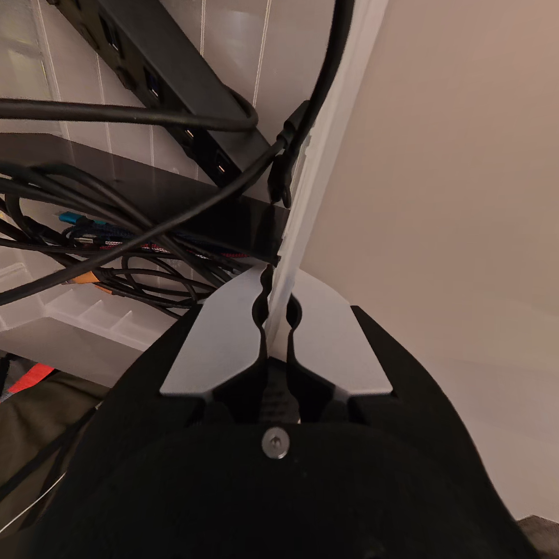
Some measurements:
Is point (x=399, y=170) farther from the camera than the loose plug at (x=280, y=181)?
yes
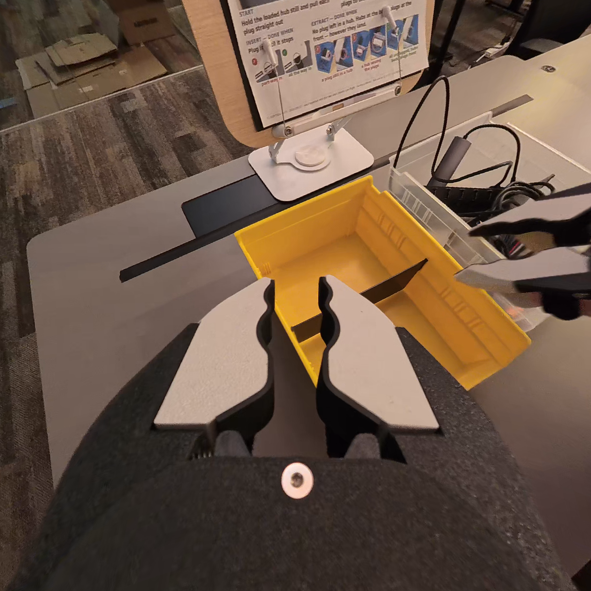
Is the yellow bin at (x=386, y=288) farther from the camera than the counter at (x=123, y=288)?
no
